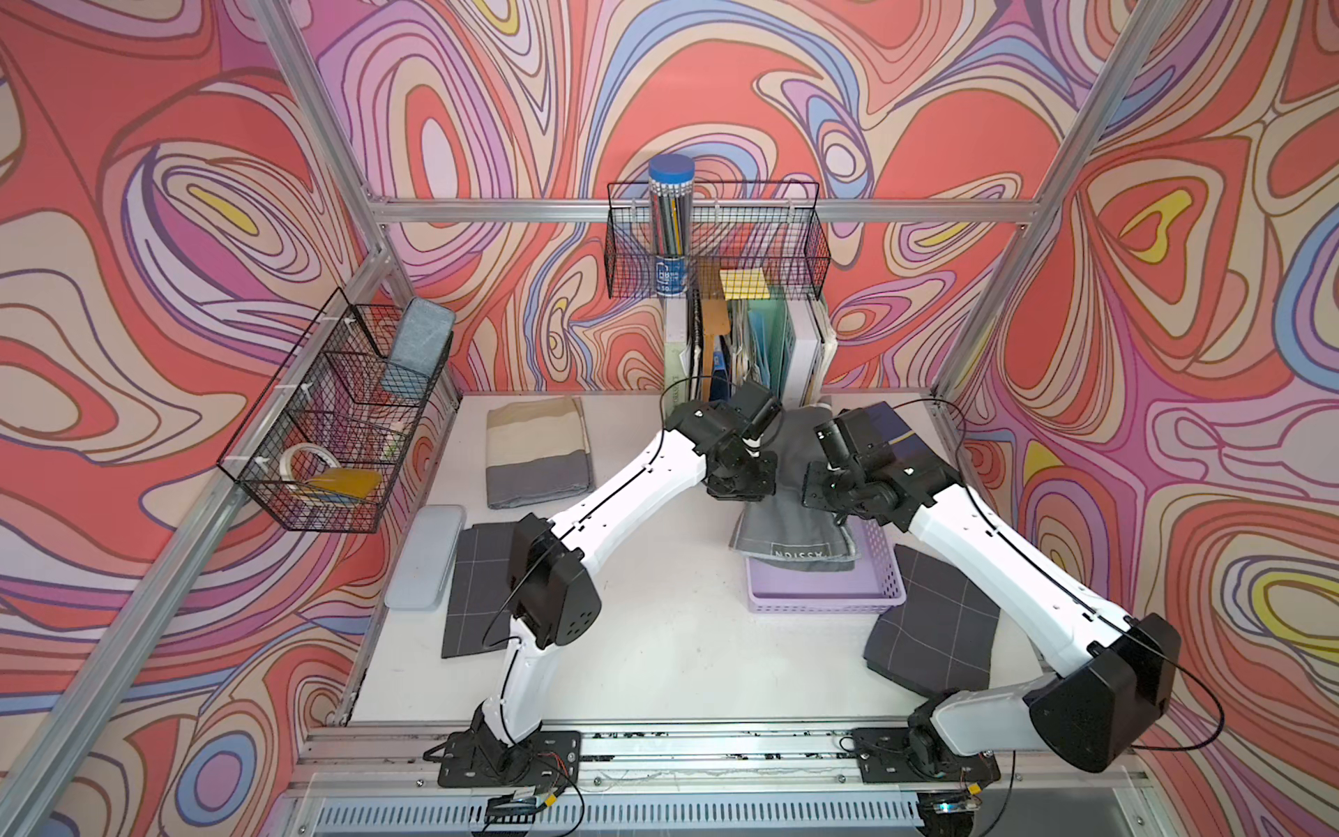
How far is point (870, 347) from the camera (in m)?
1.176
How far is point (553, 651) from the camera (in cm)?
53.2
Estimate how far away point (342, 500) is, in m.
0.646
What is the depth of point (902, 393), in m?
1.258
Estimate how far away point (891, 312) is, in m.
1.111
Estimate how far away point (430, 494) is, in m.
1.062
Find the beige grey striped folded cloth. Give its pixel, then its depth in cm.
(538, 452), 110.9 cm
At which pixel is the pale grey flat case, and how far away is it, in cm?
(432, 538), 95.7 cm
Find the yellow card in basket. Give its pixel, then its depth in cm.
(350, 482), 68.3 cm
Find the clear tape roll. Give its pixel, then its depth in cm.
(333, 460), 74.7 cm
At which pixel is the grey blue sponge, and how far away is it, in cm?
(426, 328), 82.5 cm
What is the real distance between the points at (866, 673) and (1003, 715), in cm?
31.1
